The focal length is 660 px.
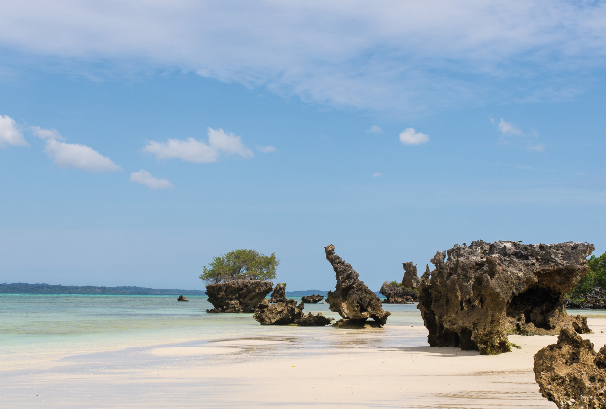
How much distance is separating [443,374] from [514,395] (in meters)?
2.27

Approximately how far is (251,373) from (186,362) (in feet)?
8.52

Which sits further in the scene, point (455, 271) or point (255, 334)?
point (255, 334)

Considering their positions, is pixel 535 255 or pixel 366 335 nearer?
pixel 535 255

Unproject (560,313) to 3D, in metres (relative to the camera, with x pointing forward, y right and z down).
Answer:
(18.35, 7.11, 3.04)

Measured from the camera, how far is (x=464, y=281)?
579 inches

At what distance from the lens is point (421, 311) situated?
17507 mm

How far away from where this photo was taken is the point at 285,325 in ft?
97.0

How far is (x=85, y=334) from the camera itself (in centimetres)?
2220

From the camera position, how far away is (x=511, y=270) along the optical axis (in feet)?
48.9

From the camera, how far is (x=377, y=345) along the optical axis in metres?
17.5

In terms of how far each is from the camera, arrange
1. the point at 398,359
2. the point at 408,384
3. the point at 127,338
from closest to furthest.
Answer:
the point at 408,384, the point at 398,359, the point at 127,338

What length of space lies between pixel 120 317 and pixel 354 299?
50.7ft

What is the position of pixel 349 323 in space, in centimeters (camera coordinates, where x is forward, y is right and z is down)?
(2692, 189, 493)

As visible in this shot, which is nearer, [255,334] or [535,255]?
[535,255]

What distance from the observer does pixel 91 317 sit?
3540 centimetres

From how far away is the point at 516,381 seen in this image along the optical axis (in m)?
9.65

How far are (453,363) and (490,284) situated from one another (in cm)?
211

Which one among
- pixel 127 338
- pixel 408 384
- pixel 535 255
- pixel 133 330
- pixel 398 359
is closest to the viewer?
pixel 408 384

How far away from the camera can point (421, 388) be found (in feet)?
29.4

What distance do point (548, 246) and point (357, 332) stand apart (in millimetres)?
8901

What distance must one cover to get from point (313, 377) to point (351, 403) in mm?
2544

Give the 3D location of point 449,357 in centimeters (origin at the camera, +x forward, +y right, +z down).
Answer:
(1302, 290, 305)
